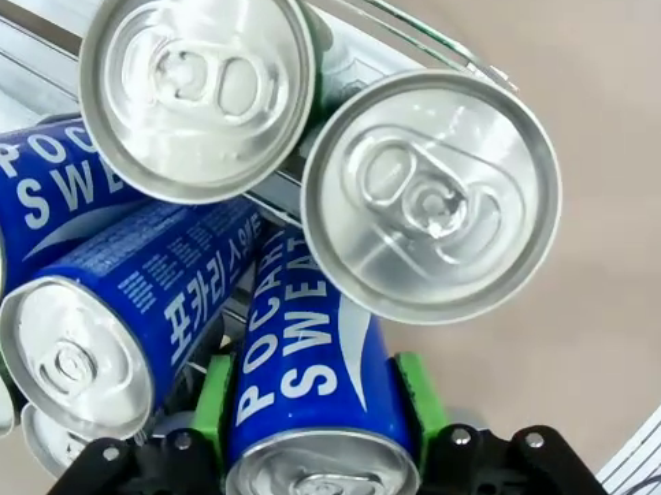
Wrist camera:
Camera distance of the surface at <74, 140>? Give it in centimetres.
~14.7 centimetres
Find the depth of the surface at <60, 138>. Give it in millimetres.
~142 millimetres
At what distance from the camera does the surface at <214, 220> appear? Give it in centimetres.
~18.1 centimetres
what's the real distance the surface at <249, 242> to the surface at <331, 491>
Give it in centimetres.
~12.1 centimetres
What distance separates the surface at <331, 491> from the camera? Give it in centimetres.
~11.5 centimetres
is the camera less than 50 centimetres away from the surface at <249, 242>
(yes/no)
yes
